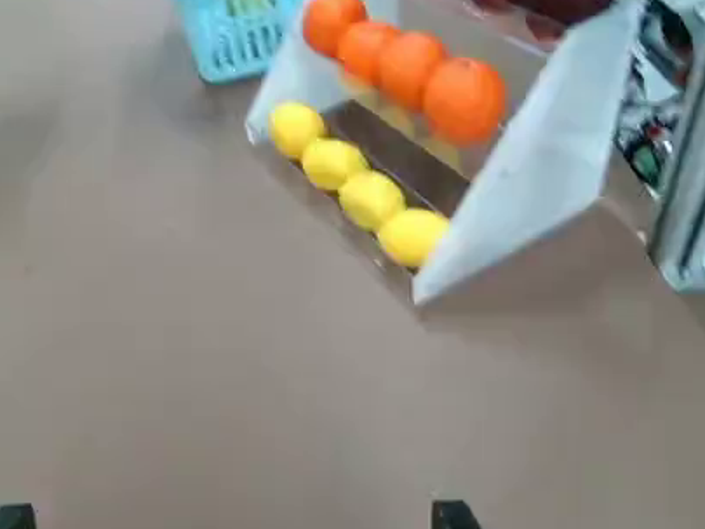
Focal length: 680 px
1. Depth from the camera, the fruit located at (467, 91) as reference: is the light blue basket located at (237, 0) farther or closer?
farther
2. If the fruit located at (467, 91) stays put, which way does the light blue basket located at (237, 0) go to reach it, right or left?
right
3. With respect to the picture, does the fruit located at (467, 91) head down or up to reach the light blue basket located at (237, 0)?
up
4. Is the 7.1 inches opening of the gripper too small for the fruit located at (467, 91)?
nope
